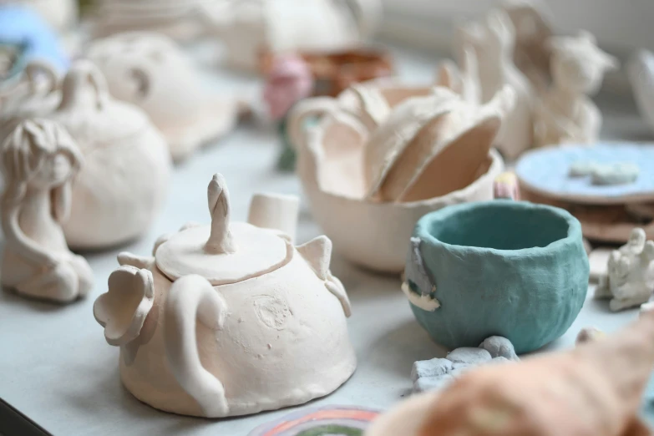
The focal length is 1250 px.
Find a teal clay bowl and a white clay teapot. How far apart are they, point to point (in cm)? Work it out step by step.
Teal clay bowl: pixel (498, 273), depth ≈ 76.4 cm
White clay teapot: pixel (229, 315), depth ≈ 74.1 cm
Difference in the image plane ≈ 16.4 cm
Depth difference = 76.4 − 74.1 = 2.3 cm
Distance = √(difference in the image plane² + depth difference²) = √(16.4² + 2.3²) = 16.6 cm
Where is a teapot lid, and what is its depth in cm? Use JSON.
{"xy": [221, 245], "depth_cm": 76.7}
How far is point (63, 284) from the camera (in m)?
0.894
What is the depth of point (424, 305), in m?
0.790
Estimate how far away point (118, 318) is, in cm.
76.2
